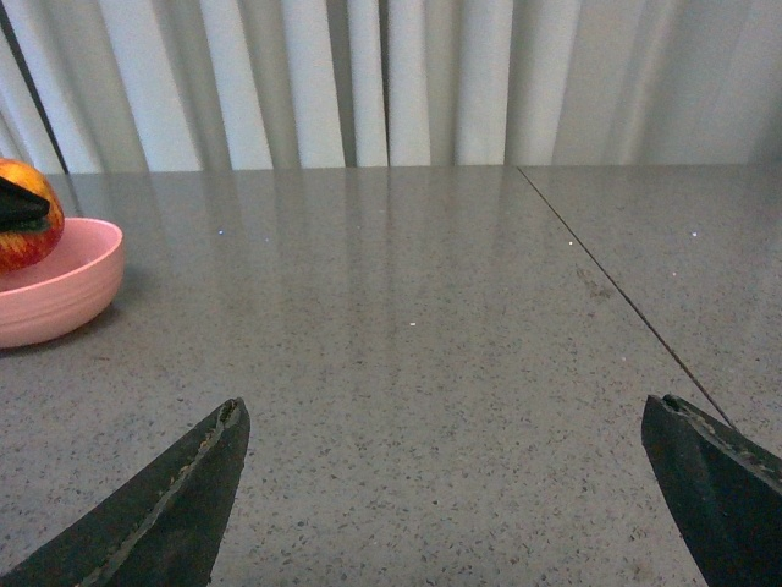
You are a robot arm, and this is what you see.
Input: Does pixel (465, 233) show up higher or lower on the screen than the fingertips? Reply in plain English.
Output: In the image, pixel (465, 233) appears higher than the fingertips.
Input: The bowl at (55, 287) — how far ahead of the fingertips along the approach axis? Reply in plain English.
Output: The axial distance from the jaws to the bowl at (55, 287) is 17.7 cm.
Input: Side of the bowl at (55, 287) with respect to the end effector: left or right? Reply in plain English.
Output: Relative to the gripper, the bowl at (55, 287) is on the left.
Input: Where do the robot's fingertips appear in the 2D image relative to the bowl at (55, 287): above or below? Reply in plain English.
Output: In the 2D image, the robot's fingertips are below the bowl at (55, 287).
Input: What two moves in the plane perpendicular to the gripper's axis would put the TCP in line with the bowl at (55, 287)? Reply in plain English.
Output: To center the bowl at (55, 287) on the tool axis, the gripper moves 21.0 cm left and 6.9 cm down.
